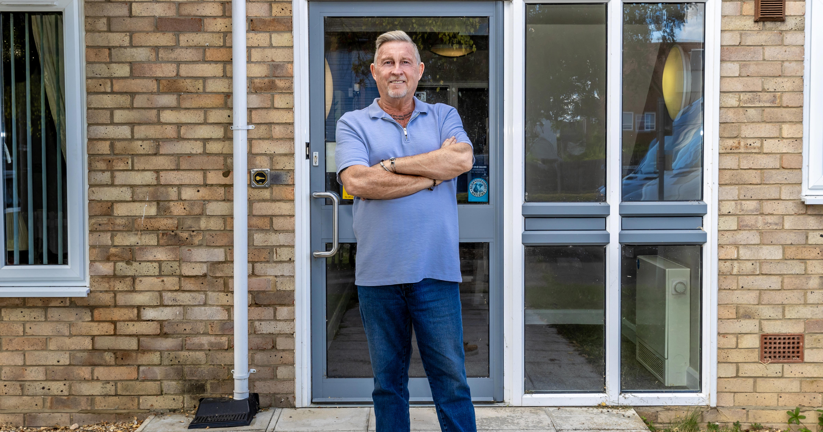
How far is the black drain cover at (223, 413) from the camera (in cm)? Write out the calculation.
Edge pixels: (196, 411), (259, 408)
True size ≈ 34.0 cm
Apparent size = √((259 − 196)² + (411 − 408)²) = 63 px
Focal length ≈ 590 px
Distance from the camera = focal length × true size ÷ apparent size = 590 × 34.0 ÷ 63 = 318.4 cm
